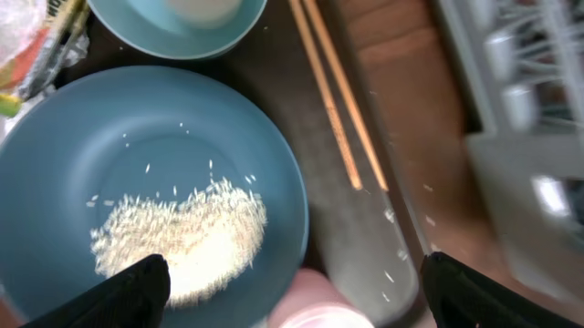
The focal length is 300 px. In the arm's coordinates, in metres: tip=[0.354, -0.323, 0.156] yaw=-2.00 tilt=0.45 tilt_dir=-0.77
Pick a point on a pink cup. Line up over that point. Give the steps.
Pink cup: pixel (313, 306)
Where the gripper would land: (263, 199)
Offset right in the picture ~ 0.026 m
Offset up in the picture ~ -0.055 m
Picture right, in the arm's axes = (cos(yaw), sin(yaw)) = (cos(-2.00), sin(-2.00)) = (-0.416, -0.909)
Picture up, in the arm's axes = (-sin(yaw), cos(yaw)) = (0.909, -0.416)
Move = offset right * picture right + offset up * picture up = 0.026 * (-0.416, -0.909) + (-0.055) * (0.909, -0.416) = (-0.061, -0.001) m
Target = tip + move = (0.354, -0.323) + (-0.061, -0.001) = (0.293, -0.324) m
Length of the move = sqrt((-0.061)**2 + (-0.001)**2) = 0.061 m
Lined up to begin with (within 0.02 m)? 0.061 >= 0.02, so no
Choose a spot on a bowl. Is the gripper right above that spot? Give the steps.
Bowl: pixel (144, 22)
Where the gripper would land: (263, 199)
Offset right in the picture ~ -0.084 m
Offset up in the picture ~ 0.129 m
Picture right, in the arm's axes = (cos(yaw), sin(yaw)) = (cos(-2.00), sin(-2.00)) = (-0.416, -0.909)
Picture up, in the arm's axes = (-sin(yaw), cos(yaw)) = (0.909, -0.416)
Move = offset right * picture right + offset up * picture up = -0.084 * (-0.416, -0.909) + 0.129 * (0.909, -0.416) = (0.152, 0.023) m
Target = tip + move = (0.354, -0.323) + (0.152, 0.023) = (0.506, -0.300) m
Length of the move = sqrt(0.152**2 + 0.023**2) = 0.154 m
Lined up (within 0.02 m)? 0.154 >= 0.02, so no
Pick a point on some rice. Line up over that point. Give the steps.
Rice: pixel (203, 231)
Where the gripper would land: (263, 199)
Offset right in the picture ~ -0.048 m
Offset up in the picture ~ -0.025 m
Picture right, in the arm's axes = (cos(yaw), sin(yaw)) = (cos(-2.00), sin(-2.00)) = (-0.416, -0.909)
Picture up, in the arm's axes = (-sin(yaw), cos(yaw)) = (0.909, -0.416)
Move = offset right * picture right + offset up * picture up = -0.048 * (-0.416, -0.909) + (-0.025) * (0.909, -0.416) = (-0.003, 0.054) m
Target = tip + move = (0.354, -0.323) + (-0.003, 0.054) = (0.351, -0.269) m
Length of the move = sqrt((-0.003)**2 + 0.054**2) = 0.054 m
Lined up to begin with (within 0.02 m)? 0.054 >= 0.02, so no
